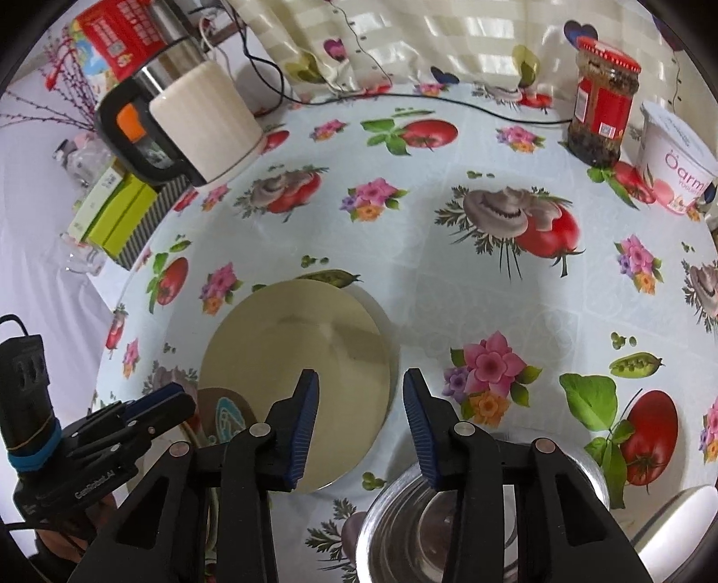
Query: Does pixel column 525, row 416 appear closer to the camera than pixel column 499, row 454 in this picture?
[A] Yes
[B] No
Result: [B]
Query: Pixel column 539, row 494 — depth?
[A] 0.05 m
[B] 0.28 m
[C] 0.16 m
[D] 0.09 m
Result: [A]
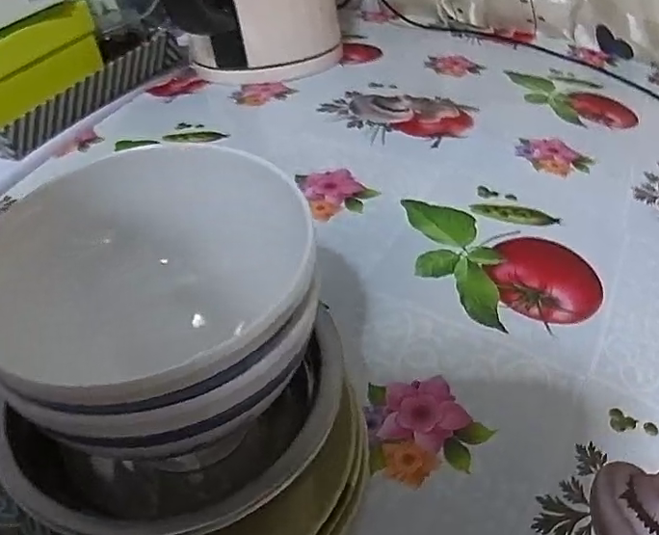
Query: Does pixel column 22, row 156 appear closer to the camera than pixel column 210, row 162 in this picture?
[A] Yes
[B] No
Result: [B]
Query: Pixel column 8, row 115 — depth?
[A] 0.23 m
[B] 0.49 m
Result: [B]
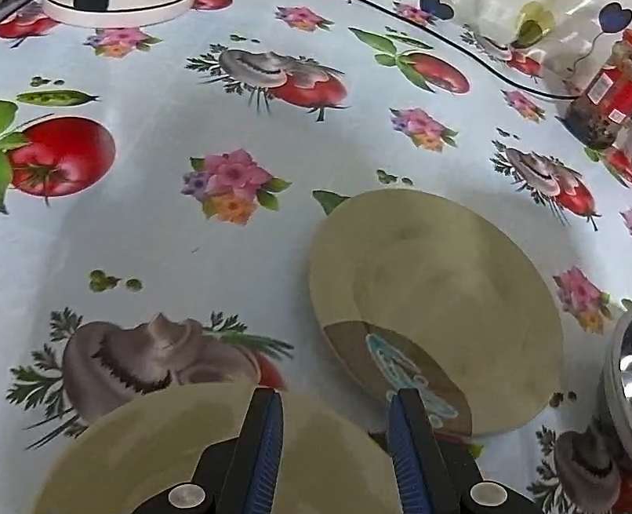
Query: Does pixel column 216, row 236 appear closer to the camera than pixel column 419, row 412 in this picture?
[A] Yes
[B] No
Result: [B]
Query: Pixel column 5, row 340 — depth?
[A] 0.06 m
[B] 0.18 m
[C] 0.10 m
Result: [B]
